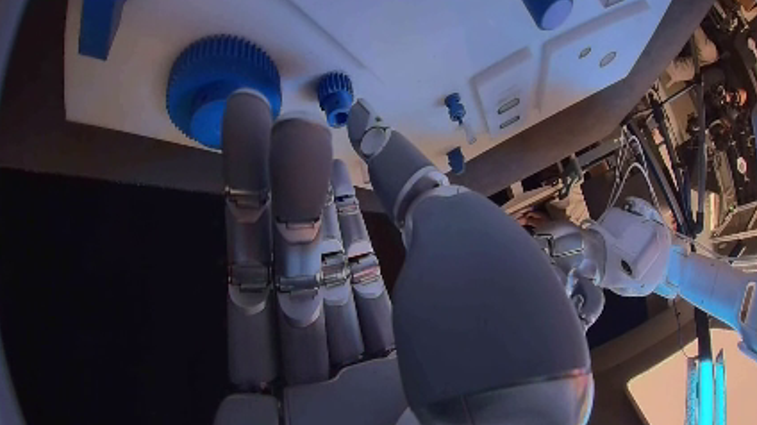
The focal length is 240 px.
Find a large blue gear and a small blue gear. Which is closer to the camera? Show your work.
Large blue gear: pixel (202, 83), depth ≈ 7.7 cm
Small blue gear: pixel (332, 91), depth ≈ 12.5 cm
Comparison: 7.7 < 12.5
Closer to the camera: large blue gear
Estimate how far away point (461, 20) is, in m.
0.113
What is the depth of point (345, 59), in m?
0.120
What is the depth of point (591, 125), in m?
0.414
